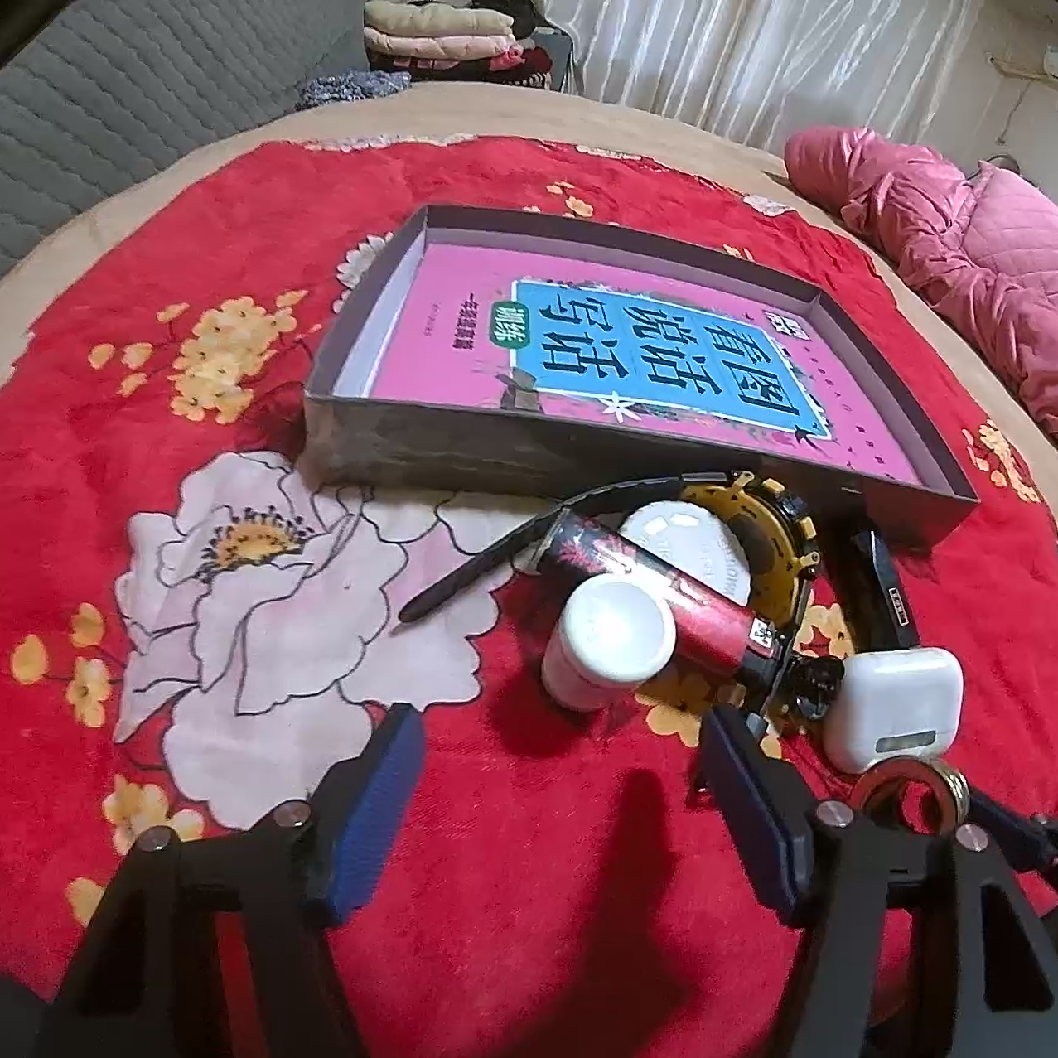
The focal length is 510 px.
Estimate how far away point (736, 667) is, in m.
0.14
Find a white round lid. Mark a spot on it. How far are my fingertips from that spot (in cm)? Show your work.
Where the fingertips would meet: pixel (563, 712), depth ~ 13.1 cm
White round lid: pixel (683, 533), depth ~ 16.7 cm
Ahead = object depth - fingertip depth = 16.7 - 13.1 = 3.6 cm
Right of the fingertips ~ 4.0 cm
Down from the fingertips ~ -5.0 cm
Distance = sqrt(ahead**2 + right**2 + down**2) = sqrt(3.6**2 + 4.0**2 + (-5.0)**2) = 7.3 cm
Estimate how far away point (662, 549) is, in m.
0.16
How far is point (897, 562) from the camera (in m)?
0.21
